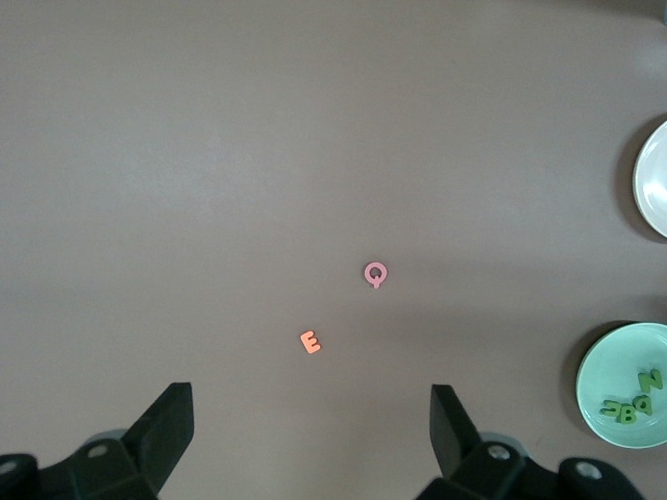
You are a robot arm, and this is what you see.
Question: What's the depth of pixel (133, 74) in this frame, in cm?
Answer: Roughly 57.7 cm from the viewpoint.

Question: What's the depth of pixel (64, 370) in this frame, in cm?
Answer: Roughly 61.9 cm from the viewpoint.

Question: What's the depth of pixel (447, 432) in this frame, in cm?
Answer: Roughly 12.6 cm from the viewpoint.

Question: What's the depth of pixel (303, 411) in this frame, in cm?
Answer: Roughly 63.2 cm from the viewpoint.

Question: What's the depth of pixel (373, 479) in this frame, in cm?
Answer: Roughly 64.5 cm from the viewpoint.

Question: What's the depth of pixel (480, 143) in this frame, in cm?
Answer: Roughly 59.6 cm from the viewpoint.

